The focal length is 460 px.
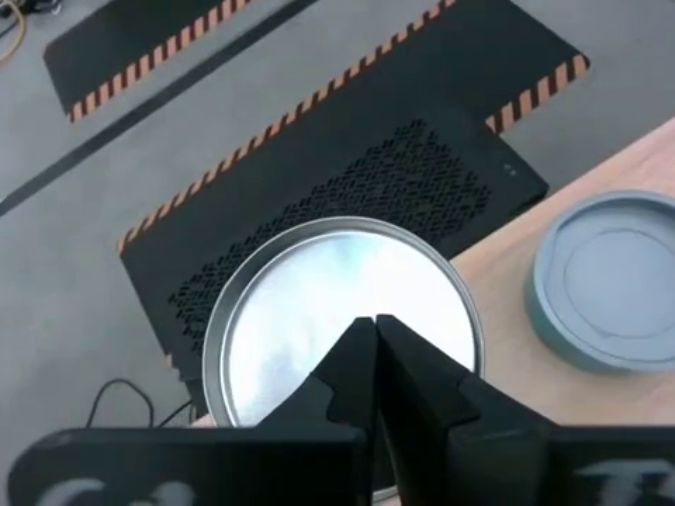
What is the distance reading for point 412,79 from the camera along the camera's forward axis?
4.376 feet

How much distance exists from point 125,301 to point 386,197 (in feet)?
3.272

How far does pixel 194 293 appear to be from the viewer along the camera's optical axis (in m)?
0.696

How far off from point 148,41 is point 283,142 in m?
0.783

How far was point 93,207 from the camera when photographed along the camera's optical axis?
1.500 metres

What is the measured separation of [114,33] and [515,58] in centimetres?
147.8

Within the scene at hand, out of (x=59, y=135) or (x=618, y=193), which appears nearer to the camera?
(x=618, y=193)

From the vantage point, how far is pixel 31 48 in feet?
6.100

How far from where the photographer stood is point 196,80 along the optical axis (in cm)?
156.4

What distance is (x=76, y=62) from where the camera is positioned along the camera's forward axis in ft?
5.765

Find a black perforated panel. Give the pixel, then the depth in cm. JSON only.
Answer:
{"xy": [369, 183], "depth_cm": 68.7}

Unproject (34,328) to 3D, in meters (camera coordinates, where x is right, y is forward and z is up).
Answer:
(-0.947, 1.398, -0.235)

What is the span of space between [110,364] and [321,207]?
94.5cm

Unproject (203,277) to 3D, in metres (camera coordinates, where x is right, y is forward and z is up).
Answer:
(-0.207, 0.701, -0.038)

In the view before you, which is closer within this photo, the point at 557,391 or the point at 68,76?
the point at 557,391

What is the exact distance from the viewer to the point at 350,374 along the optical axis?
0.074 meters

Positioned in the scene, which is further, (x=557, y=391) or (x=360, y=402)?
(x=557, y=391)

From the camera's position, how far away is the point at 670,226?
0.158m
